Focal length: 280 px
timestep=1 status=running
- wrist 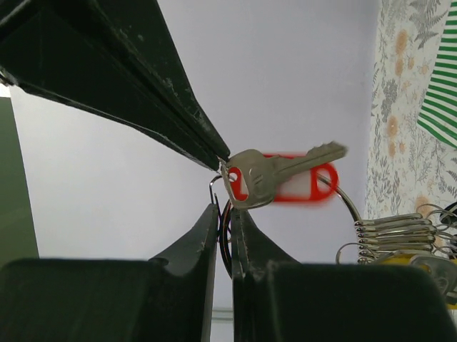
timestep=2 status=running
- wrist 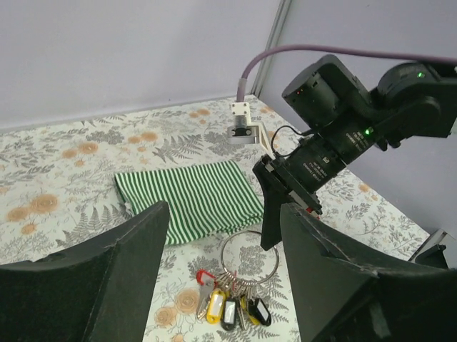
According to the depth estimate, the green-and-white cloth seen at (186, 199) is 571 millimetres from the camera.
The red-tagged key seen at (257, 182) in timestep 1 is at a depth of 128 millimetres.
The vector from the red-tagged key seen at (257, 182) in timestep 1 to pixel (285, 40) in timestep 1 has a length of 602 millimetres.
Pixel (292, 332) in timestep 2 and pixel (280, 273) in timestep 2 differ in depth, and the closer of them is pixel (292, 332) in timestep 2.
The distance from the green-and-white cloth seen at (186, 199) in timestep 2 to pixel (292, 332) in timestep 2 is 305 millimetres.
